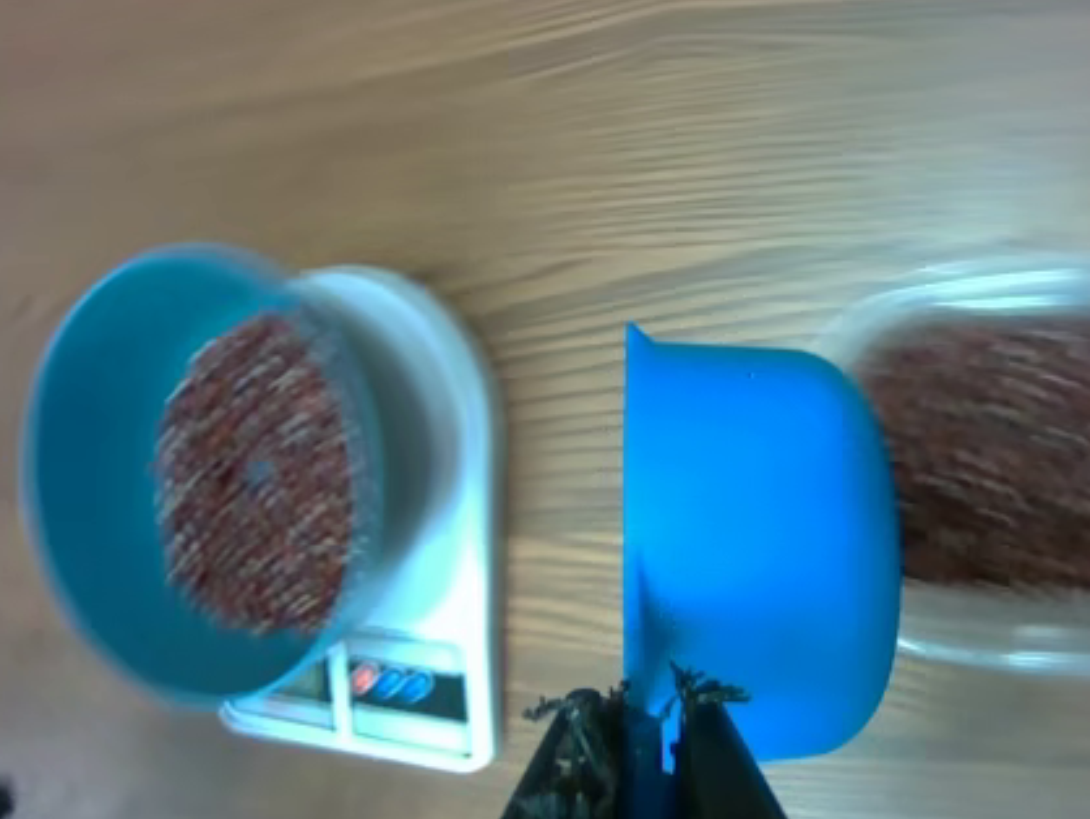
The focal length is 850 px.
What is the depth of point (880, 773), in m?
0.332
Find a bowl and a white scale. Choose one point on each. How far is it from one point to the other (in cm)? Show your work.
Bowl: pixel (186, 288), depth ≈ 33.2 cm
White scale: pixel (395, 702), depth ≈ 38.4 cm
Difference in the image plane ≈ 19.2 cm
Depth difference = 38.4 - 33.2 = 5.2 cm
Total distance = √(difference in the image plane² + depth difference²) = √(19.2² + 5.2²) = 19.9 cm
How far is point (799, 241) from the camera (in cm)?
33.6
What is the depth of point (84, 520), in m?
0.345
